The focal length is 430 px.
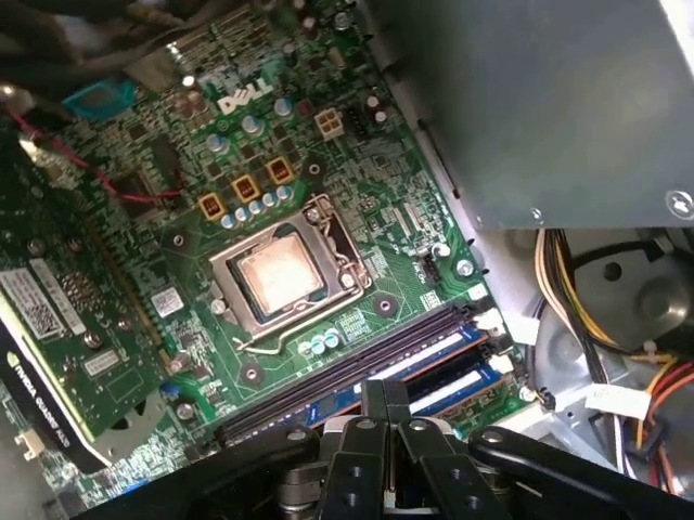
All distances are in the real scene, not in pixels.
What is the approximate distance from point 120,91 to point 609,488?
22.7 centimetres

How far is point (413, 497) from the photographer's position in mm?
100

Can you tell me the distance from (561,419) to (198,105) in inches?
9.38

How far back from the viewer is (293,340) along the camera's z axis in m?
0.214

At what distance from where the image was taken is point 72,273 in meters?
0.172

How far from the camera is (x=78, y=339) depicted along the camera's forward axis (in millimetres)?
158

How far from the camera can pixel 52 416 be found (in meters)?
0.143

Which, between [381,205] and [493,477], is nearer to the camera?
[493,477]

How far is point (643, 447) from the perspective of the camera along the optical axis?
0.201 m

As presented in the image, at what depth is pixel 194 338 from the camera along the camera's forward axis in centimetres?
21.3

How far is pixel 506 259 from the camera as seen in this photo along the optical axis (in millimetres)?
222

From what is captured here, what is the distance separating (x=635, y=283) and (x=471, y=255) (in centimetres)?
9.4

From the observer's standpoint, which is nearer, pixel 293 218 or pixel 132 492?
pixel 132 492

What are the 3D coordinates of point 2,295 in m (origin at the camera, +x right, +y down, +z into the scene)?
(-0.112, 0.010, 0.138)

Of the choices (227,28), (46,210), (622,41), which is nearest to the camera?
(622,41)

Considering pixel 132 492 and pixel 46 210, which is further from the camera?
pixel 46 210

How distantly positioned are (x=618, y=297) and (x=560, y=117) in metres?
0.159

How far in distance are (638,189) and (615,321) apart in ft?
0.533

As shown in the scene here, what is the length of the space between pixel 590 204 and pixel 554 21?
0.046 meters

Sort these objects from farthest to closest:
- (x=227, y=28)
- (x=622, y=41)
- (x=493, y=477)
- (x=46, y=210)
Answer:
1. (x=227, y=28)
2. (x=46, y=210)
3. (x=493, y=477)
4. (x=622, y=41)

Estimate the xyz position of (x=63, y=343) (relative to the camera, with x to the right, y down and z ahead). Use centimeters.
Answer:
(-10.1, 2.8, 15.1)

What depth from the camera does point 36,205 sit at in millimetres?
174

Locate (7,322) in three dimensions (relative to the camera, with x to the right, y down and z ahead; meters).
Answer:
(-0.113, 0.019, 0.140)
